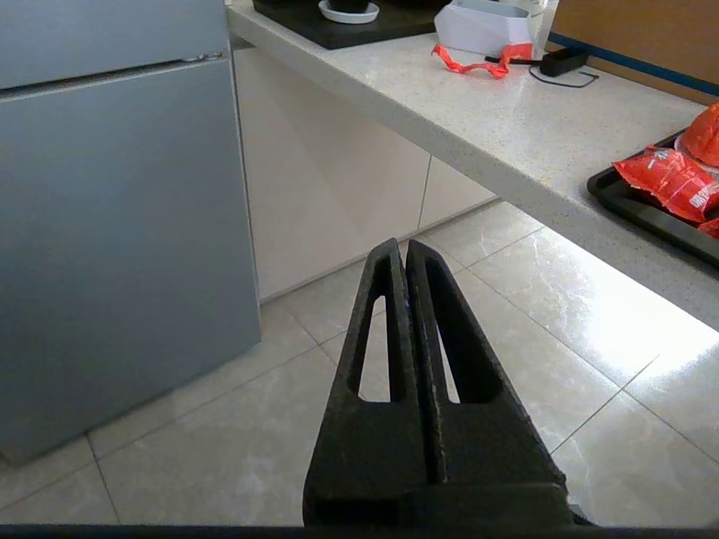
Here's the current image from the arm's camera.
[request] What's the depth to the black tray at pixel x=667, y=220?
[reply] Approximately 384 mm
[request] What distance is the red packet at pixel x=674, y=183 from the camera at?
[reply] Approximately 410 mm
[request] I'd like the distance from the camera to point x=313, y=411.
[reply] Approximately 1147 mm
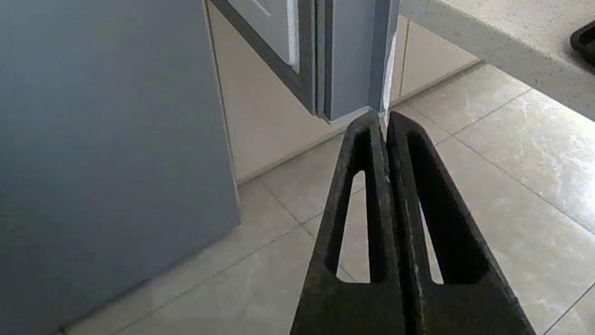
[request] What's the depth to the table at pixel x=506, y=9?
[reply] Approximately 482 mm
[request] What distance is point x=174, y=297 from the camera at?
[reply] Approximately 1182 mm
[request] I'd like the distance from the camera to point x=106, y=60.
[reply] Approximately 870 mm
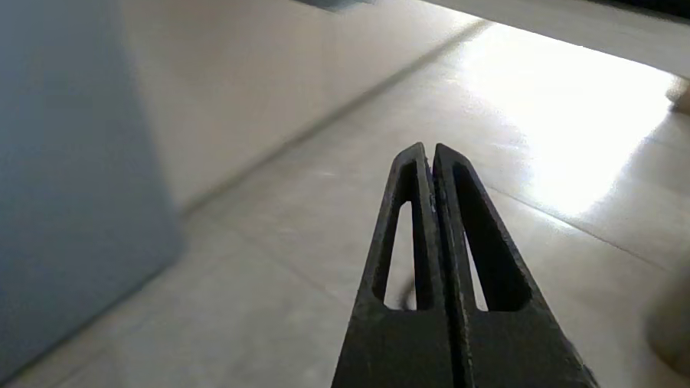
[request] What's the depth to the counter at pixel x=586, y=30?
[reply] Approximately 379 mm
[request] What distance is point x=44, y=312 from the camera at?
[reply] Approximately 1009 mm
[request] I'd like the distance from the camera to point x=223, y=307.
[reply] Approximately 1125 mm
